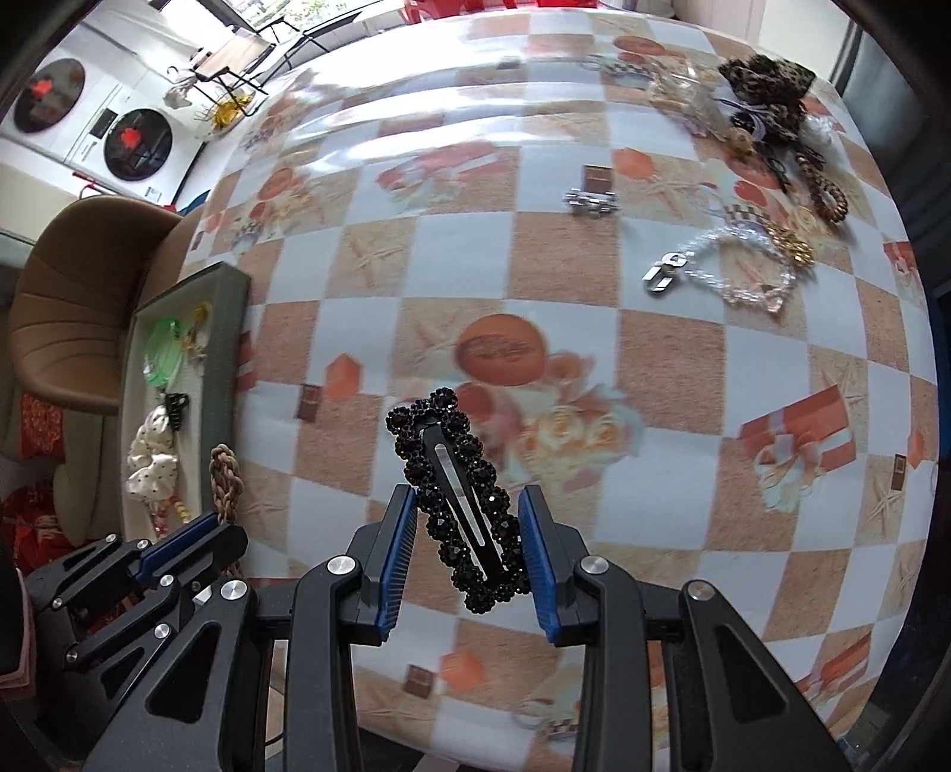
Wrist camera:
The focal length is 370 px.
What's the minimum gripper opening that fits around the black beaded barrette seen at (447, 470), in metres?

0.025

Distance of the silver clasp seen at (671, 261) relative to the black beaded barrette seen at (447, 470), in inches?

6.9

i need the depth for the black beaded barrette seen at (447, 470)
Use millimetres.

124

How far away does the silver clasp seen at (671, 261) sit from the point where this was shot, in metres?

0.178

